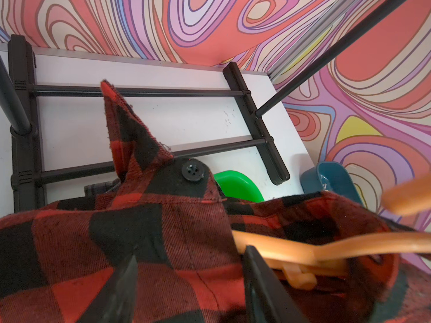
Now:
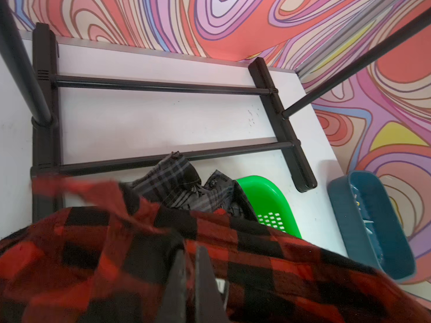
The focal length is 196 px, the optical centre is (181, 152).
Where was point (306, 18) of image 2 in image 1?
[271, 25]
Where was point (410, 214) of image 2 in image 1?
[373, 198]
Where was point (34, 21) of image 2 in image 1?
[9, 33]
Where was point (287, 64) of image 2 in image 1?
[259, 67]
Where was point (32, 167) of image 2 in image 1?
[12, 175]
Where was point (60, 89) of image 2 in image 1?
[39, 98]
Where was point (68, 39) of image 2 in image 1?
[44, 49]
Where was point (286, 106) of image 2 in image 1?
[258, 106]
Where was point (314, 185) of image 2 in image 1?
[287, 177]
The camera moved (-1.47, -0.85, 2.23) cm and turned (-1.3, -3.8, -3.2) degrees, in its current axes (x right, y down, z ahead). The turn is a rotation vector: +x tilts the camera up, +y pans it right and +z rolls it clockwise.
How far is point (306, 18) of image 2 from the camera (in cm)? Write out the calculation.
Match in image 1: (271, 25)
Lens distortion: small, but non-square pixels can throw off triangulation
Depth by eye ≈ 55.6 cm
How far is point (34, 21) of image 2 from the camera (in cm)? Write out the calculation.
Match in image 1: (9, 33)
Lens distortion: small, but non-square pixels can throw off triangulation
Depth by eye ≈ 39.3 cm
